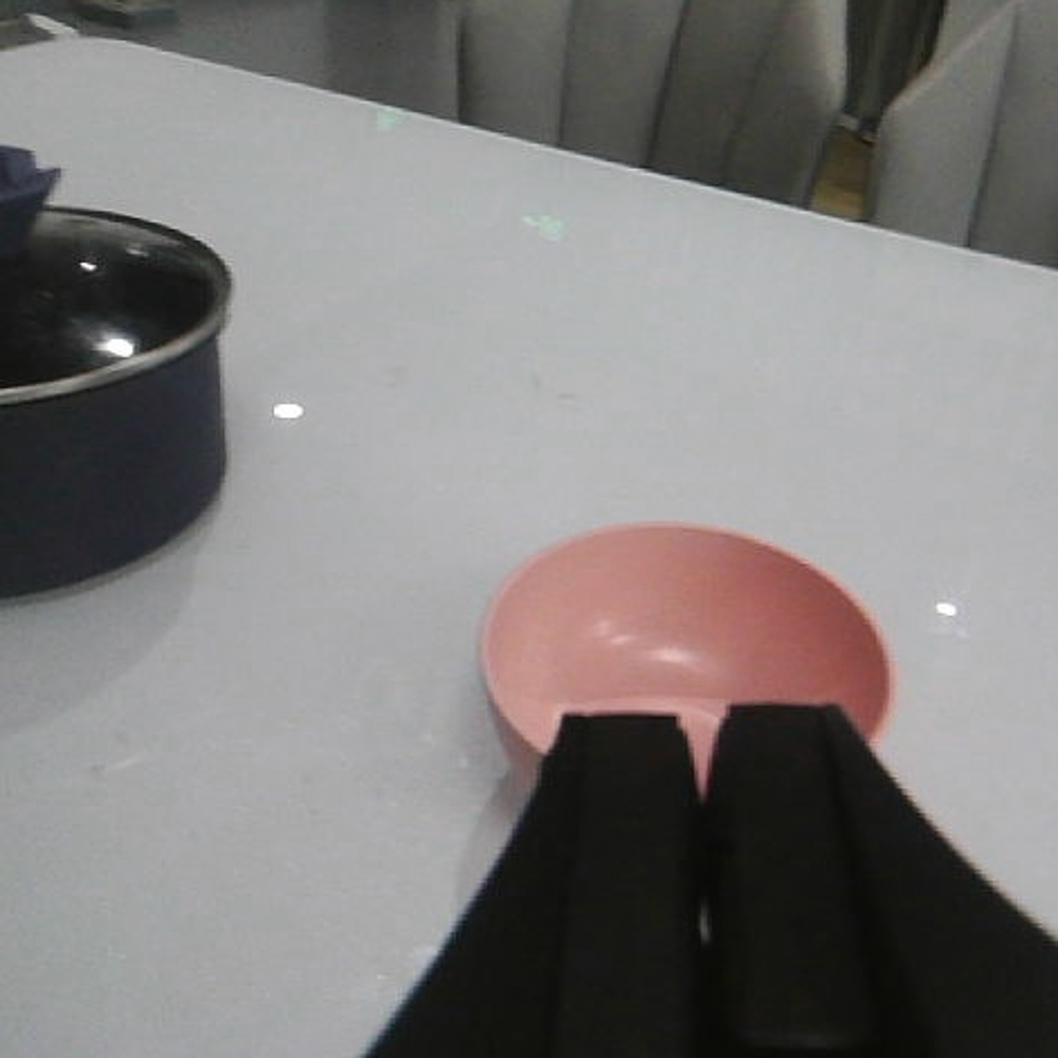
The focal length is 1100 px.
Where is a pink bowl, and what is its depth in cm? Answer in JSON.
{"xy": [650, 618], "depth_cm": 40.7}
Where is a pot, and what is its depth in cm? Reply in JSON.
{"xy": [90, 306], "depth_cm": 42.3}
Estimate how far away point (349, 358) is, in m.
0.595
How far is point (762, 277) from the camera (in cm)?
76.8
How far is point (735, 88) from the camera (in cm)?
133.2
